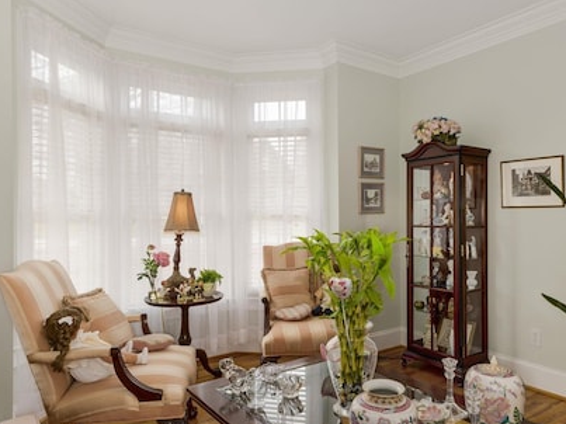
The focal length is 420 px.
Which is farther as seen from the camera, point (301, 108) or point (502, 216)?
point (301, 108)

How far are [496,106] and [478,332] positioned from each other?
1.86 m

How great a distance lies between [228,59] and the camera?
4069mm

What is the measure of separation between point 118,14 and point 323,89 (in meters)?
1.78

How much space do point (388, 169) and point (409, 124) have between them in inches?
19.3

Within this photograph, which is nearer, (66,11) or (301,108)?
(66,11)

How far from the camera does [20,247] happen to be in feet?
9.19

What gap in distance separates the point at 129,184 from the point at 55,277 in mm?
1195

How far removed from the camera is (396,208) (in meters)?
4.18

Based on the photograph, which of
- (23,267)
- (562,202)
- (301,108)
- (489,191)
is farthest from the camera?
(301,108)

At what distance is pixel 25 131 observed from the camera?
9.43 ft

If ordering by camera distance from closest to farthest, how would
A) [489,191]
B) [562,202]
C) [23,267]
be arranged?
[23,267], [562,202], [489,191]

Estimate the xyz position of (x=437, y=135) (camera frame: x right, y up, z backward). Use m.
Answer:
(1.25, 0.61, -3.32)

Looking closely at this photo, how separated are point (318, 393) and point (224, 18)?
2.81 m

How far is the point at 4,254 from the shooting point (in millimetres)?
2521

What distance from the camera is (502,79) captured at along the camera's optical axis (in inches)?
129

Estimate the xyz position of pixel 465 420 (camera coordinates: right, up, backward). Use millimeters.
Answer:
(712, -812, -1559)

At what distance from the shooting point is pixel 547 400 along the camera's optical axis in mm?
2803

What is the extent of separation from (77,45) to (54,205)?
3.91 feet

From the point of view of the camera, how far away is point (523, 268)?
3125 millimetres

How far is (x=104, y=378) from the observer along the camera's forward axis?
2.22m

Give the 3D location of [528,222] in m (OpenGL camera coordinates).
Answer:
(1.89, -0.08, -3.09)

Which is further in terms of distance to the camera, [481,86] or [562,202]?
[481,86]
